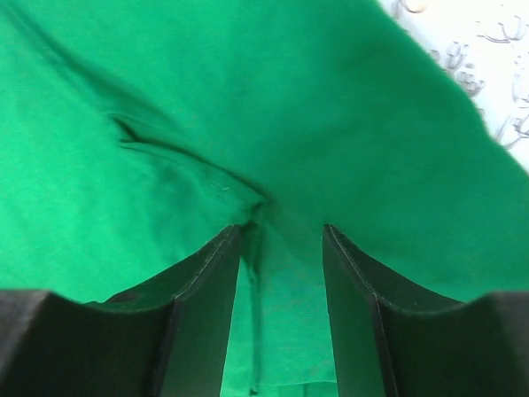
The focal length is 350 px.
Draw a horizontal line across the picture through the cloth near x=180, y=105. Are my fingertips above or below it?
below
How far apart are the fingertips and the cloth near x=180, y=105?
72 millimeters
